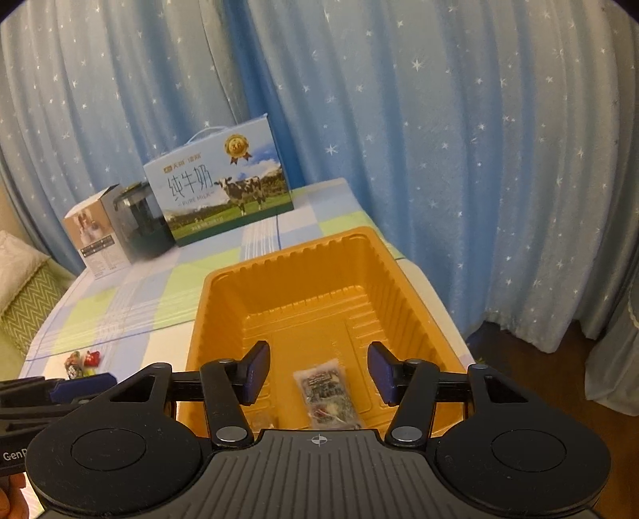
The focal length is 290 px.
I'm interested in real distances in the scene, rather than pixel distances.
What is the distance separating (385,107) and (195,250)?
543mm

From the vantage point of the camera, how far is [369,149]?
69.8 cm

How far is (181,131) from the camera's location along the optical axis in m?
0.769

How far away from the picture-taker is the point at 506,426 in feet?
0.174

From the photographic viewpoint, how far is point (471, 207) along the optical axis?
754 millimetres

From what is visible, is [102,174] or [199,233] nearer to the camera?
[199,233]

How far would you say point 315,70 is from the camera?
0.600 m

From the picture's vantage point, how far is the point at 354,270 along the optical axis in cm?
37.3

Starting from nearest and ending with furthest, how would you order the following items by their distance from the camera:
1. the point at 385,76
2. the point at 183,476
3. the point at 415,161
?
the point at 183,476 → the point at 385,76 → the point at 415,161

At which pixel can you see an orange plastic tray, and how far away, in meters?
(208, 279), 0.355 meters

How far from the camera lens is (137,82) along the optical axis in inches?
24.88

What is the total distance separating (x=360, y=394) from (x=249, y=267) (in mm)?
197

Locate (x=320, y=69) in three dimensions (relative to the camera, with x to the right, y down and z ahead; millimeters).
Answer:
(6, -494, 597)

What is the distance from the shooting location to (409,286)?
0.262 m

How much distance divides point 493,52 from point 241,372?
0.849m

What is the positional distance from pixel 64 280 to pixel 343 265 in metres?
1.478

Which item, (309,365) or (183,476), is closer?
(183,476)

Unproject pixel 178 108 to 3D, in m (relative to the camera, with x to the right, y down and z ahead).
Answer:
(-0.418, -0.502, 0.729)
